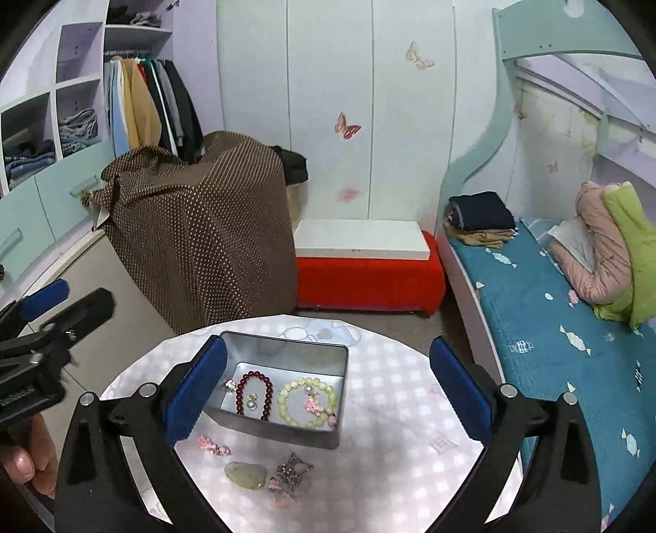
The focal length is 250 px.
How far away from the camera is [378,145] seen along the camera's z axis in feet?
3.58

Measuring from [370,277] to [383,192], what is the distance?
45.1 centimetres

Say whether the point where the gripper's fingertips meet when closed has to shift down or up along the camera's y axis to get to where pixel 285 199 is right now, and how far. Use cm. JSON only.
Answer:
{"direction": "up", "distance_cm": 29.5}

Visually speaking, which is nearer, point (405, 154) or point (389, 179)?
point (405, 154)

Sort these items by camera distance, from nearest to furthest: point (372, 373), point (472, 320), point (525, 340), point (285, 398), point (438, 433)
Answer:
point (438, 433) → point (285, 398) → point (372, 373) → point (525, 340) → point (472, 320)

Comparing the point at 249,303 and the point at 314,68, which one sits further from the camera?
the point at 314,68

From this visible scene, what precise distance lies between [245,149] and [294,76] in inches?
20.98

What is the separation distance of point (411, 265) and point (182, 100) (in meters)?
1.29

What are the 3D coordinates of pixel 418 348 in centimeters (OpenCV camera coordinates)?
(42.4, 37.8, 108.5)

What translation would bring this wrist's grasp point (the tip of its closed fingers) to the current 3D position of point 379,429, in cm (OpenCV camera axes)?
(5.4, 13.5, 9.6)

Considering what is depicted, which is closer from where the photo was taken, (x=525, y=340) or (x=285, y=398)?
(x=285, y=398)

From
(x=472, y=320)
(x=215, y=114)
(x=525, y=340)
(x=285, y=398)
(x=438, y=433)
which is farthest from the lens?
(x=215, y=114)

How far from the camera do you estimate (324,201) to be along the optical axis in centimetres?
129.5

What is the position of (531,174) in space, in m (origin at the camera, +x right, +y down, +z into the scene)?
(1.130, -0.510, 0.990)

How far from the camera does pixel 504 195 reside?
1.10m

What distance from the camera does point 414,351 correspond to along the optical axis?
0.30 metres

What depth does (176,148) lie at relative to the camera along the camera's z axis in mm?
888

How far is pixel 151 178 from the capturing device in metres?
0.62

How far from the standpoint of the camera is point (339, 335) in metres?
0.34

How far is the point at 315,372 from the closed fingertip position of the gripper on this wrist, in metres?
0.18

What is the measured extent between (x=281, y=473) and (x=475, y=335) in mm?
786

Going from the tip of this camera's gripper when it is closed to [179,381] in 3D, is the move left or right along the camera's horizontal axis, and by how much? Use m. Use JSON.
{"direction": "left", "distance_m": 0.051}

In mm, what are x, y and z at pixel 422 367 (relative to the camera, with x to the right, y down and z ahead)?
(118, 125, 284)

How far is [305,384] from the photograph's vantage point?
27.2 cm

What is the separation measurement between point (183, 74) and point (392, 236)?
1346 millimetres

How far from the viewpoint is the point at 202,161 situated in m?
0.92

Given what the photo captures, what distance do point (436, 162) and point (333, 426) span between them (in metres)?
1.22
